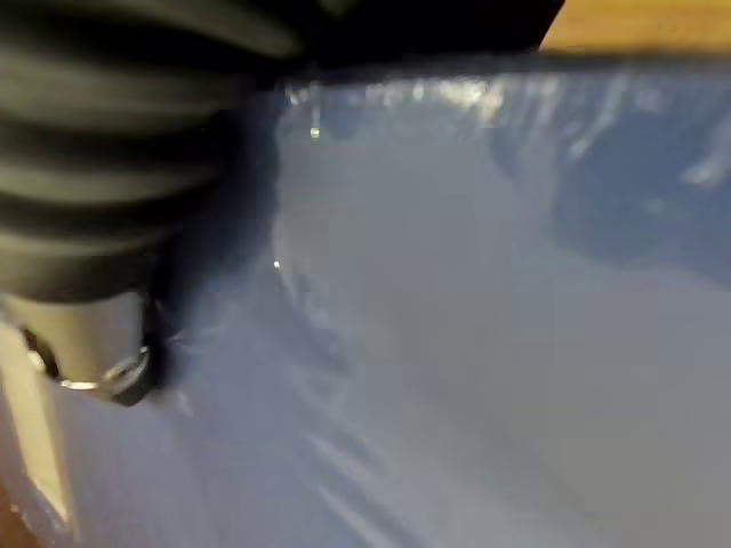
**From where this photo was taken, how far away is the point at column 91, row 120?
1: 5.5 centimetres
2: 2.6 centimetres
3: 1.8 centimetres
4: 3.8 centimetres**
1: 5.5 centimetres

**Work out whether the point at column 129, row 497 or the point at column 144, row 70 is the more distant one.
1: the point at column 144, row 70
2: the point at column 129, row 497**
2: the point at column 129, row 497

**How far is the point at column 328, row 478 from where the picture was taken?
1: 12.9 centimetres
2: 7.6 centimetres**
2: 7.6 centimetres

**Estimate depth: the point at column 131, row 453.
1: 15.3 centimetres
2: 8.0 centimetres**
1: 15.3 centimetres

**How far does the camera sit from the point at column 326, row 450?
1: 4.2 centimetres
2: 1.4 centimetres
3: 7.5 centimetres
4: 2.4 centimetres**
3: 7.5 centimetres

**Can you measure the point at column 326, row 450 to the point at column 129, row 497?
1: 29.2 centimetres
2: 15.2 centimetres**
2: 15.2 centimetres

**what is distance between the point at column 270, row 85 and the point at column 131, row 453
1: 16.4 centimetres
2: 28.4 centimetres**
1: 16.4 centimetres

**At what distance from the camera does the point at column 270, row 85 appear?
1: 2.4 centimetres
2: 4.0 centimetres
3: 11.0 centimetres
4: 6.6 centimetres**
4: 6.6 centimetres

